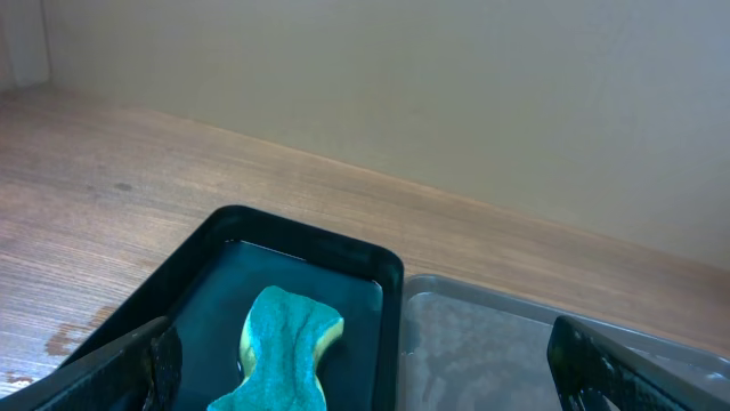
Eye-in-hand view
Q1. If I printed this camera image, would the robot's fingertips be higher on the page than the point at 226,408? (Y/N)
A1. Y.

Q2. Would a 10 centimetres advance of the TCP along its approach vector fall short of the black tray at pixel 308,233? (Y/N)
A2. Y

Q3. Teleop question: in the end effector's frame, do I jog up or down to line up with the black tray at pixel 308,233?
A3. In the tool frame, pointing straight at the black tray at pixel 308,233 requires the gripper to move down.

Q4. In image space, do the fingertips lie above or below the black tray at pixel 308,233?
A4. The fingertips appear below the black tray at pixel 308,233 in the frame.

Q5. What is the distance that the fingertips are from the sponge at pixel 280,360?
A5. The sponge at pixel 280,360 lies roughly 6.6 inches from the fingertips.

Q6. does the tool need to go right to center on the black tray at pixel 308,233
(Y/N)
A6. N

